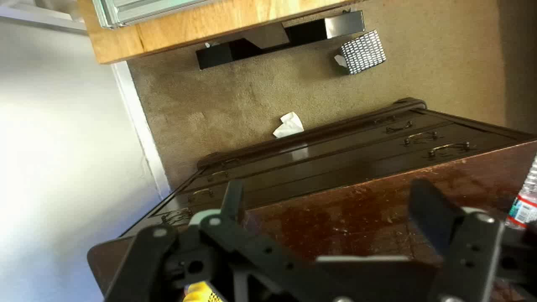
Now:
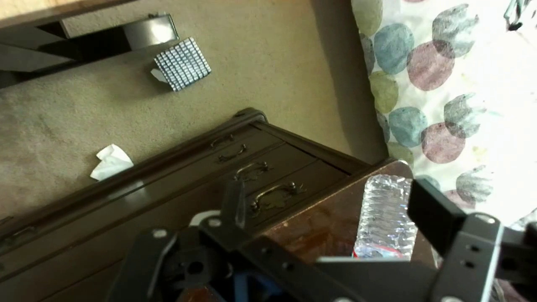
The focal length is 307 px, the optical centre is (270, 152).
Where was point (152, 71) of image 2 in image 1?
[336, 57]
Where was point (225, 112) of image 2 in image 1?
[386, 99]
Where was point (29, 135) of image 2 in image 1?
[241, 96]
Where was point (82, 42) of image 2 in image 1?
[290, 31]
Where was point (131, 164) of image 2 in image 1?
[302, 130]
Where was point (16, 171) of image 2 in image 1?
[228, 121]
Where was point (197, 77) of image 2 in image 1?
[372, 64]
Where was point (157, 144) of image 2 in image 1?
[324, 117]
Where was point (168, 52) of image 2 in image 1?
[353, 41]
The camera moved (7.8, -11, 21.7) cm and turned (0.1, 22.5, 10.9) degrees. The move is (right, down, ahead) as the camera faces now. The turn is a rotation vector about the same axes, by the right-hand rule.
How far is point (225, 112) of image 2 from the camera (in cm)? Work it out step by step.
In image 1: (386, 99)
Lens distortion: small
Without the rotation = (386, 99) rotated by (-0.1, -22.5, -10.9) degrees = (250, 94)
Shift in x = 250 - 225 = 25 px
Pixels from centre = 250 - 270 = -20 px
Depth = (focal length · move right - pixels from centre · move ahead) / shift = (307 · 7.8 - (-20) · 21.7) / 25 = (2394.6 - (-434)) / 25 = 2828.6 / 25 = 113.1 cm
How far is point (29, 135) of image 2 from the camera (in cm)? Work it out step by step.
In image 1: (241, 96)
Lens distortion: small
Without the rotation = (241, 96) rotated by (-0.1, -22.5, -10.9) degrees = (96, 109)
Shift in x = 96 - 29 = 67 px
Pixels from centre = 96 - 270 = -174 px
Depth = (focal length · move right - pixels from centre · move ahead) / shift = (307 · 7.8 - (-174) · 21.7) / 67 = (2394.6 - (-3775.8)) / 67 = 6170.4 / 67 = 92.1 cm
